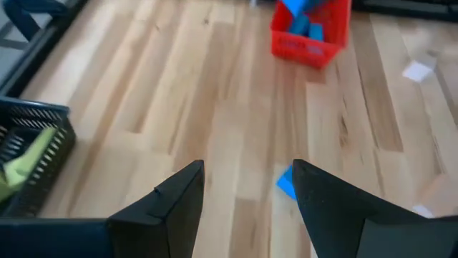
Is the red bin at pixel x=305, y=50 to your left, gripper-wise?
No.
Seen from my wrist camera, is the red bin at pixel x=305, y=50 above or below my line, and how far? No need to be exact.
Up by 2 inches.
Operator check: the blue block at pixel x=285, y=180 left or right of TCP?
Right.
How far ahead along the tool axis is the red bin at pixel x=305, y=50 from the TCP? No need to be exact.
Approx. 11 inches.
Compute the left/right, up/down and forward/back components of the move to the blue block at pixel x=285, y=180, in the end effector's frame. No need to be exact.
Right by 2 inches, down by 3 inches, forward by 5 inches.
